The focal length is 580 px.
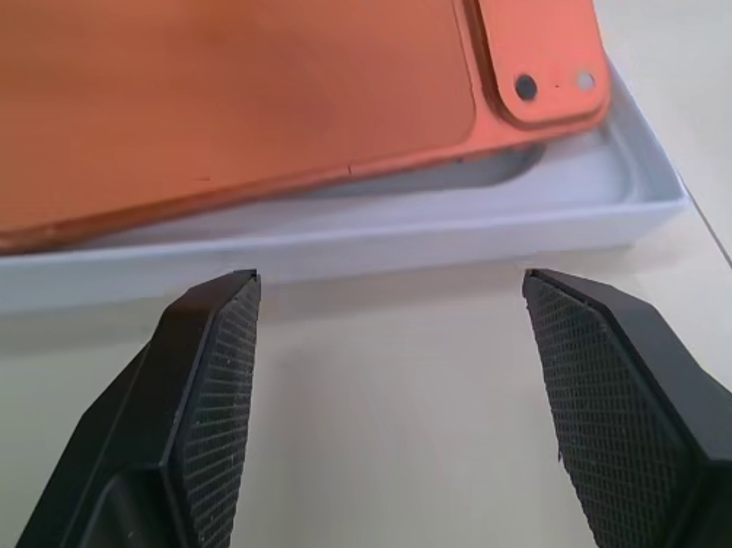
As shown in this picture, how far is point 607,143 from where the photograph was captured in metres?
0.195

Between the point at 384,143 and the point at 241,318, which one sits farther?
the point at 384,143

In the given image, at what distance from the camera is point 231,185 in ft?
0.405

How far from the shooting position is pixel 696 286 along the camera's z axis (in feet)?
0.586

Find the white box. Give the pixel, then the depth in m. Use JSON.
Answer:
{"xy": [320, 244], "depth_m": 0.127}

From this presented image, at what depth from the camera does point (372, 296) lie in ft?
0.463

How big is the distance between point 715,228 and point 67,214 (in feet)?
0.634

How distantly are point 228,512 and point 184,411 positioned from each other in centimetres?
1.9

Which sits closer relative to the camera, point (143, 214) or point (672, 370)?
point (672, 370)

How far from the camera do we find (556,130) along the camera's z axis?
17.0 centimetres

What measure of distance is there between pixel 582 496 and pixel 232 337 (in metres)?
0.053

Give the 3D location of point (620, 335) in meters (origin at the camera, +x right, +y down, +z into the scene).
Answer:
(0.032, 0.008, 0.073)

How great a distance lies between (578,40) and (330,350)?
0.393ft

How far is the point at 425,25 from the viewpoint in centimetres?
15.2

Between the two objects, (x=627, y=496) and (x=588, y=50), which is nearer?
(x=627, y=496)

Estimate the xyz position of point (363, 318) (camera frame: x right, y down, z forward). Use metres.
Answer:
(-0.001, 0.010, 0.137)

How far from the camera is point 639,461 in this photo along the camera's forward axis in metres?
0.066

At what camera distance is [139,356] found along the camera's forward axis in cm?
6.9

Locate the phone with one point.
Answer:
(188, 48)
